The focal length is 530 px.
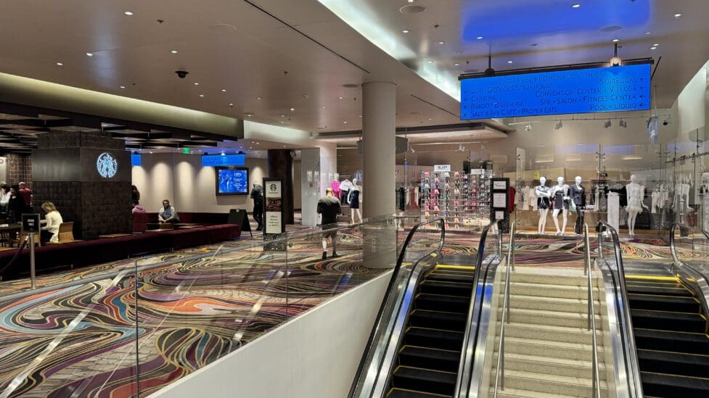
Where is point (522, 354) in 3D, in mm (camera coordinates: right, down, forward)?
(2426, 2249, 7607)

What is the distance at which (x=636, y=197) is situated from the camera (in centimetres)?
1370

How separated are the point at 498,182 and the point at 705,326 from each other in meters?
6.78

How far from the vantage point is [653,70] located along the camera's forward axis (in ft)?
34.7

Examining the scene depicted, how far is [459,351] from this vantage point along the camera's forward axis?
7557mm

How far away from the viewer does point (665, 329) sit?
6.97m

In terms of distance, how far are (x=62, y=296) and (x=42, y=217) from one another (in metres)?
10.7

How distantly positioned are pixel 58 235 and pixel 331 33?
8.32 meters

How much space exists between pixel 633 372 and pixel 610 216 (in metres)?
9.22

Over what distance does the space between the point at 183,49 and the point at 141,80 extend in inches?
109

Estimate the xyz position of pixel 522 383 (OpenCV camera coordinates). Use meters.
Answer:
(2.27, 2.51, 7.15)

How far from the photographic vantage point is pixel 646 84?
8.00 m

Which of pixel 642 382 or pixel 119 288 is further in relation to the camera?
pixel 642 382

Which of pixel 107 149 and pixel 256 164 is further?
pixel 256 164

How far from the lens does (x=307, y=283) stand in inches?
245

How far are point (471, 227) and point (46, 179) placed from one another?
11.8m

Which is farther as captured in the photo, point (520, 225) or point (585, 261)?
point (520, 225)

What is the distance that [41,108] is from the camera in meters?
11.5

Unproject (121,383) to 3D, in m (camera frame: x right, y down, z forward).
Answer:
(-1.54, 1.22, 3.45)

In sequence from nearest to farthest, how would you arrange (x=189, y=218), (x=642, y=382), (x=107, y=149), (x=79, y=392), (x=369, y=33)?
(x=79, y=392), (x=642, y=382), (x=369, y=33), (x=107, y=149), (x=189, y=218)

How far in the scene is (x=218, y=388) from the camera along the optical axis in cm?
441

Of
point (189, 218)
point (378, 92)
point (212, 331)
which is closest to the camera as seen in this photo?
point (212, 331)

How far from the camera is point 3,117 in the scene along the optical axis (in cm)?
1148
